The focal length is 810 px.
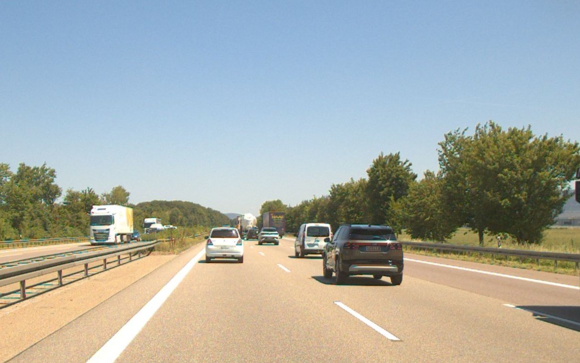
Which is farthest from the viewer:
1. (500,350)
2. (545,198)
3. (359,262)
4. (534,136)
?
(534,136)

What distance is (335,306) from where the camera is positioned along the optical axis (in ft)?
53.4

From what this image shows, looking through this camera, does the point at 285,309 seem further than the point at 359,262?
No

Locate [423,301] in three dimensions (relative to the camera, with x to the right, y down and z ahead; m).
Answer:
(2.92, 2.50, 17.80)

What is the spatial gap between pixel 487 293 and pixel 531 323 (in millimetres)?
6464

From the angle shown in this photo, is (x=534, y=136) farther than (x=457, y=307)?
Yes

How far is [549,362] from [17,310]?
938 cm

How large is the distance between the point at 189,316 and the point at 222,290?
559 centimetres

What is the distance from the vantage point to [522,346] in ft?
36.0

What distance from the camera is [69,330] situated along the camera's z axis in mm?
11844

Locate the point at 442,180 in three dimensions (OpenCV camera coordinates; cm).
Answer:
(1211, -1, 6545)

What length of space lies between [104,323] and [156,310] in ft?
7.22

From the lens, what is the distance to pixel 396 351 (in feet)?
33.7

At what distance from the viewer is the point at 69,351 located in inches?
388

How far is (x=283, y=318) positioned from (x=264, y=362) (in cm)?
469

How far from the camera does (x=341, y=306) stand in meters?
16.3

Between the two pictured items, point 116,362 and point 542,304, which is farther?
point 542,304

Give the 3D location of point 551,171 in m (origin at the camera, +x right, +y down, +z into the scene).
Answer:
(15.57, -0.54, 49.35)

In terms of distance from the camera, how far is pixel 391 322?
13.6 m

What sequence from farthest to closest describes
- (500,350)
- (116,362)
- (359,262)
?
(359,262)
(500,350)
(116,362)

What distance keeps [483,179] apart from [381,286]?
115 ft

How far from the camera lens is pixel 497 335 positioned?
12234 millimetres

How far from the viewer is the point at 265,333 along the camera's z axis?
11.9 m
